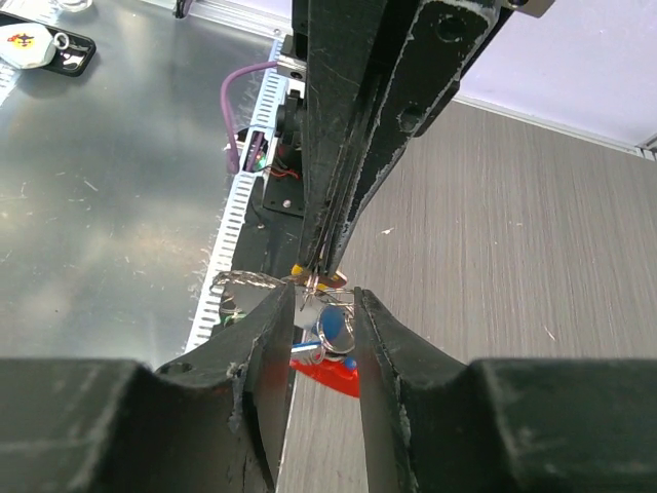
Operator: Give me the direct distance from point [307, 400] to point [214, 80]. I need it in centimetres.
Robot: About 51.6 cm
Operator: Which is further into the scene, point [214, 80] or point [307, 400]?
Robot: Point [214, 80]
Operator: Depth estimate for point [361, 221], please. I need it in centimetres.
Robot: About 61.5 cm
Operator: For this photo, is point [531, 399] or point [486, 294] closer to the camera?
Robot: Point [531, 399]
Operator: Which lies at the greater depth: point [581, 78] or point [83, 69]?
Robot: Point [581, 78]
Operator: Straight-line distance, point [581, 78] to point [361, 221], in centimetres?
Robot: About 54.6 cm
